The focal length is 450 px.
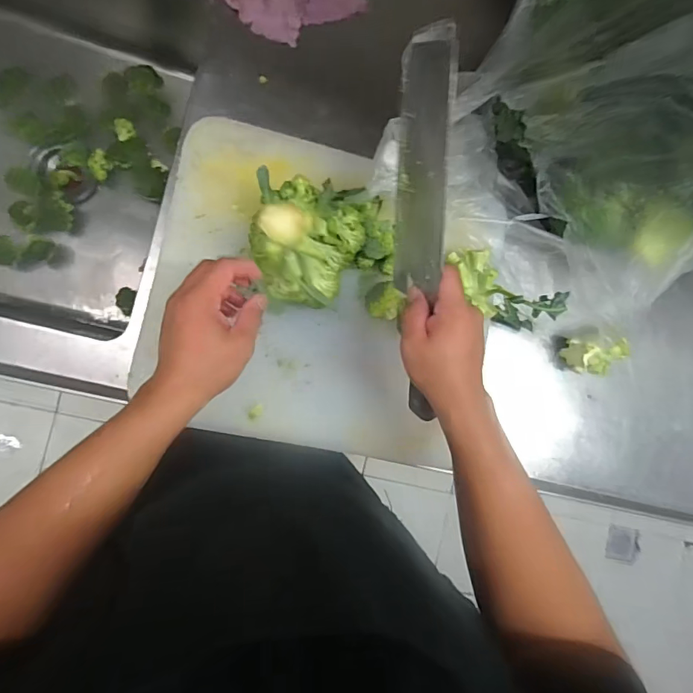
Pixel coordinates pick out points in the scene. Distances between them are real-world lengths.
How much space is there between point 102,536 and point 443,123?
381 mm

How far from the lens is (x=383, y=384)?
1.717 ft

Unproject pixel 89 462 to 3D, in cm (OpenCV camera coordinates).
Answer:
(-19.2, 8.6, 33.3)

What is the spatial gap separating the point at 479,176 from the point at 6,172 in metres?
0.763

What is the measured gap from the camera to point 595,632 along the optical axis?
0.350 m

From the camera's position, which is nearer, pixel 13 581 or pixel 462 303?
pixel 13 581

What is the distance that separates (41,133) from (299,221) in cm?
65.9

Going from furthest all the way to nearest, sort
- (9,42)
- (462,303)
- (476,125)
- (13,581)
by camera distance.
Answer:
(9,42) → (476,125) → (462,303) → (13,581)

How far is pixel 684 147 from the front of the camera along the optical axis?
0.444 m

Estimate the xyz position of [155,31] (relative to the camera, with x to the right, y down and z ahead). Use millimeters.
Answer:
(-355, -585, 827)

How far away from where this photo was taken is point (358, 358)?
522 millimetres

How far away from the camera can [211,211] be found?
0.491 m

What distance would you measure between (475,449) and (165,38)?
0.915 metres

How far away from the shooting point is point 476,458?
1.282 ft

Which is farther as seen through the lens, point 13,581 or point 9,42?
point 9,42

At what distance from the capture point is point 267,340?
0.506 meters

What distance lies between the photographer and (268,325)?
50.6 centimetres

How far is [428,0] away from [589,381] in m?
0.561

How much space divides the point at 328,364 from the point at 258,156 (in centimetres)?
24.5

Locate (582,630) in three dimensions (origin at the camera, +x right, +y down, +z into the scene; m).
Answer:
(0.177, 0.213, 0.347)

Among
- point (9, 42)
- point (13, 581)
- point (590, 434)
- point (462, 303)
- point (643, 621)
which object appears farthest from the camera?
point (643, 621)

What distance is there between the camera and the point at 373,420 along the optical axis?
0.520 m
